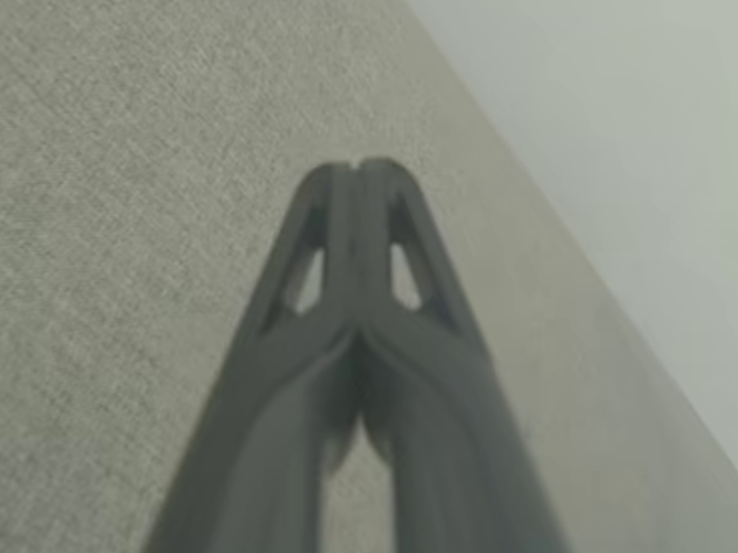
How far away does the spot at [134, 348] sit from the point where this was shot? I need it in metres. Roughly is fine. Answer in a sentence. The distance between the lens and the spot at [134, 348] is 0.22m.
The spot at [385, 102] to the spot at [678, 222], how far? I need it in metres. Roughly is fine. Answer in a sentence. The spot at [678, 222] lies at a distance from the spot at [385, 102] of about 0.49m.
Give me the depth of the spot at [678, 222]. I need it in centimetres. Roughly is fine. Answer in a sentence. Looking through the camera, the spot at [678, 222] is about 79cm away.
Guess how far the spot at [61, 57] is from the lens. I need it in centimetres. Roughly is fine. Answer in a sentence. The spot at [61, 57] has a depth from the camera of 23cm.
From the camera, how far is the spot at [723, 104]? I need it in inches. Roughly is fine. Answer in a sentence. Relative to the camera, the spot at [723, 104] sits at a depth of 28in.
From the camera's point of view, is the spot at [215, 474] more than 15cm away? No
